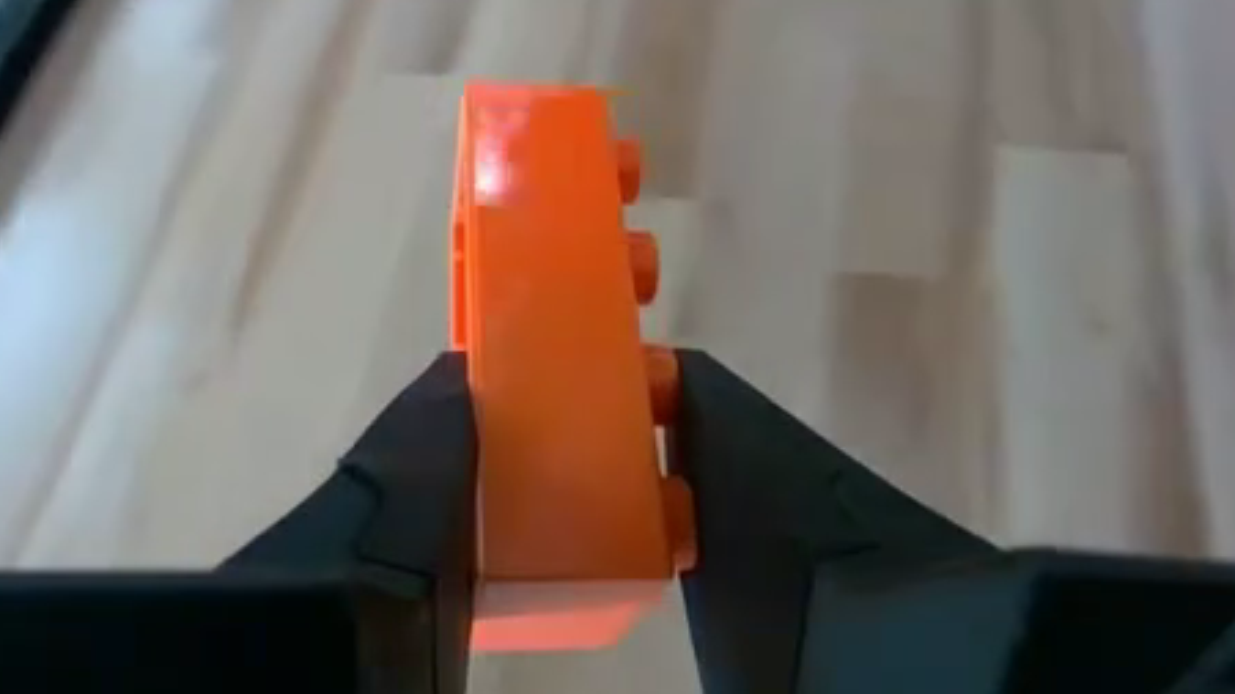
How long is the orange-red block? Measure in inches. Approximately 2.8 in
